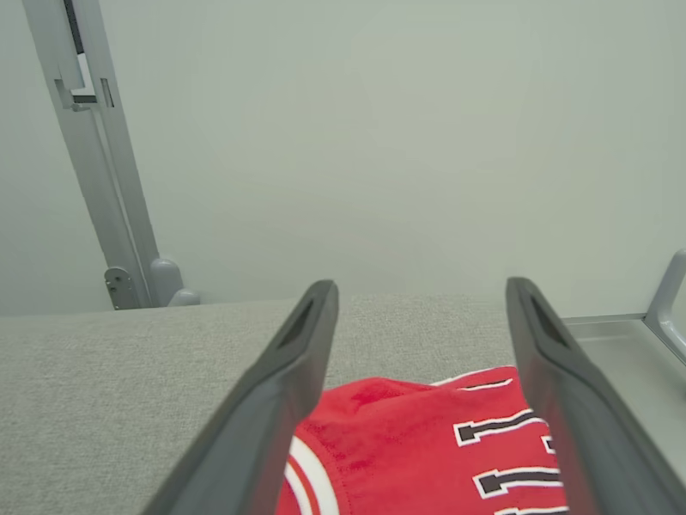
Is distance camera to the surface at (x=303, y=468) smaller than 15 centimeters? (Y/N)
N
How far does the camera sit from the surface at (x=386, y=217)? Report lengths in centimeters. Round it.
65 centimeters or so.
The surface at (x=597, y=48) closer than 100 centimeters to the lens? (Y/N)
Y
the depth at the surface at (x=594, y=52)? Report lengths in centimeters. Round it.
About 54 centimeters.
Need depth of the surface at (x=126, y=32) from the camera. Report lengths in centimeters. Round it.
50 centimeters.
